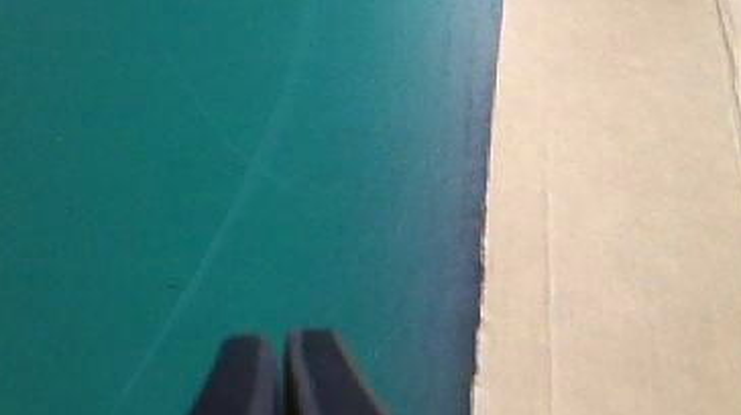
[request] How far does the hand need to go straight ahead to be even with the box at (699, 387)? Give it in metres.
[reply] Around 0.15 m
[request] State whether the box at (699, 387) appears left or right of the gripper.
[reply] Right
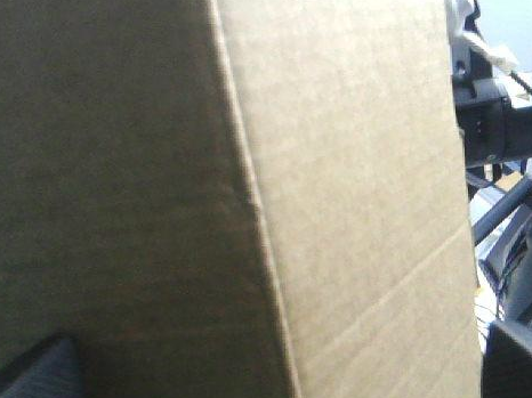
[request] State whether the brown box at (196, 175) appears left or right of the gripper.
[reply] Left
